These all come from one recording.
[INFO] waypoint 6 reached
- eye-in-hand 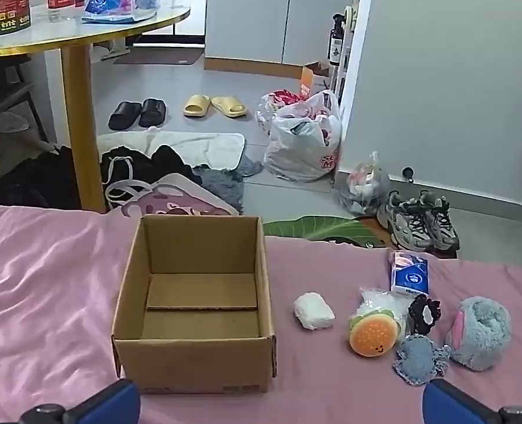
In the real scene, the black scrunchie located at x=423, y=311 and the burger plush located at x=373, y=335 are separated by 82 millimeters, point to point.
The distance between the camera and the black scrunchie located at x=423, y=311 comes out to 489 millimeters.
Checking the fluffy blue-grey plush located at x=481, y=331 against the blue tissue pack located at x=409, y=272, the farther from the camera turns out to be the blue tissue pack.
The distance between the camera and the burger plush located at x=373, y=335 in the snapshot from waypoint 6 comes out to 455 millimeters.
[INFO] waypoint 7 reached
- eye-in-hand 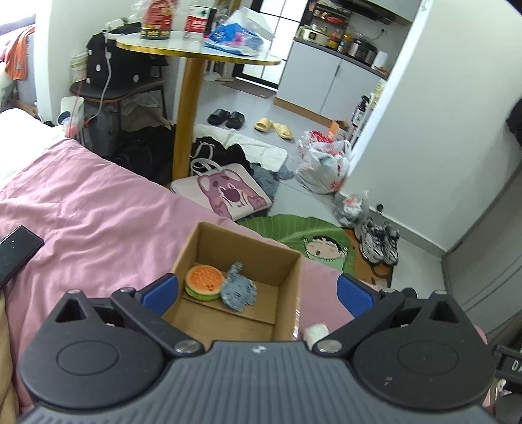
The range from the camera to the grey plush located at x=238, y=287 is 322 millimeters.
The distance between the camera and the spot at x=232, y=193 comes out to 1005 millimeters.
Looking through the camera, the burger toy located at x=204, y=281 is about 305 millimeters away.
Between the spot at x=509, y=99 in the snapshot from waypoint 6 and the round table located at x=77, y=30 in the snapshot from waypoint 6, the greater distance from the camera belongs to the spot at x=509, y=99 in the snapshot from waypoint 6.
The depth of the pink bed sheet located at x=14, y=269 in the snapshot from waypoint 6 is 535 millimeters.
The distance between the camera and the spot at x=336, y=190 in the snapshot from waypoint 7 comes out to 1318 millimeters.
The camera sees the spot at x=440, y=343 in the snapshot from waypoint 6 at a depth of 485 millimeters.
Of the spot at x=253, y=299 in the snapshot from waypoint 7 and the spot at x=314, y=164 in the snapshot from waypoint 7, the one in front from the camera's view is the spot at x=253, y=299 in the snapshot from waypoint 7.
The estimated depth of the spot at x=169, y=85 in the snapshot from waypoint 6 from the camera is 2341 millimeters.
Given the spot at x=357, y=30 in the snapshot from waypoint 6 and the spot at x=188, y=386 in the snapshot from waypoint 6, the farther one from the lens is the spot at x=357, y=30 in the snapshot from waypoint 6.
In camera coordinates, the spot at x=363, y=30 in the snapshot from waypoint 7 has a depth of 1729 millimeters.
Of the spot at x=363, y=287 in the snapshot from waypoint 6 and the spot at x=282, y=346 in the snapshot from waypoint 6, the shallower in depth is the spot at x=282, y=346 in the snapshot from waypoint 6.
